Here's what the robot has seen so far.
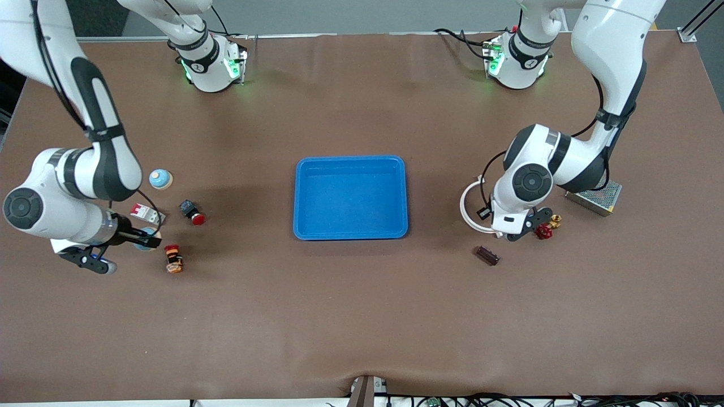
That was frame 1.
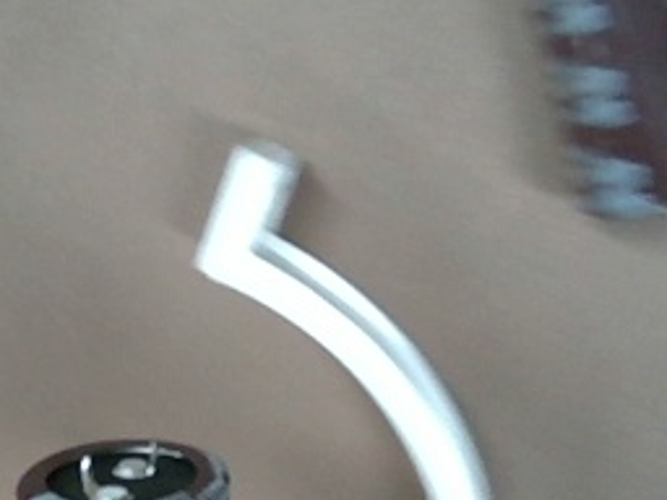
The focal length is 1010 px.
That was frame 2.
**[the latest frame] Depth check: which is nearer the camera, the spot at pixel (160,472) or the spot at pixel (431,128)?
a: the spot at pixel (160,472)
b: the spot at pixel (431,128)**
a: the spot at pixel (160,472)

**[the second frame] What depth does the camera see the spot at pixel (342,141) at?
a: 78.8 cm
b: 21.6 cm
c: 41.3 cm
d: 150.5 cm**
b: 21.6 cm

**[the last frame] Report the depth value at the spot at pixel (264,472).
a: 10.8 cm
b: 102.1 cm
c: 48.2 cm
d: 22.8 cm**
d: 22.8 cm

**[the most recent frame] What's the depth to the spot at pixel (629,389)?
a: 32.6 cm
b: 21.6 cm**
b: 21.6 cm

